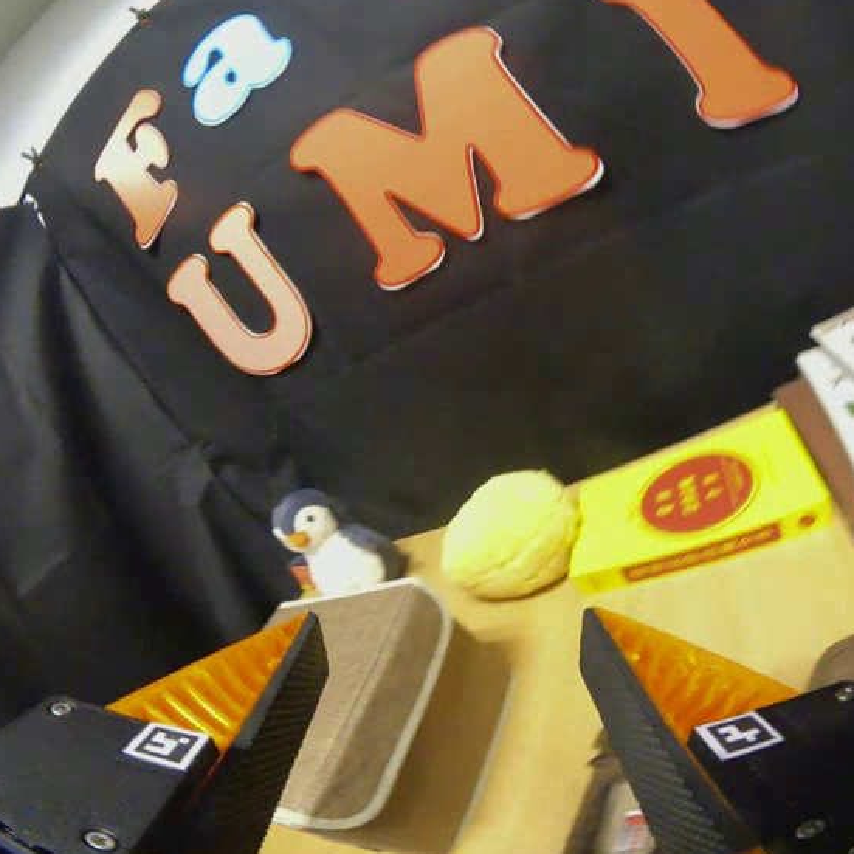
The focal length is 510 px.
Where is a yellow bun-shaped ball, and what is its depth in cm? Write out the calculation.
Position in the image: (510, 535)
Endpoints: (445, 535), (575, 535)
Apparent size = 575 - 445 = 130 px
Real size ~ 13.6 cm
Distance = focal length * real size / apparent size = 510 * 13.6 / 130 = 53.4 cm
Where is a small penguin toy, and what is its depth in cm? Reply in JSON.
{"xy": [352, 555], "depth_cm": 66.6}
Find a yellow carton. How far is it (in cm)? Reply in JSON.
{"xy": [724, 493], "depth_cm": 44.4}
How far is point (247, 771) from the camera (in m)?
0.069
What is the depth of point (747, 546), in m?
0.398
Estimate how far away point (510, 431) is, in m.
0.784
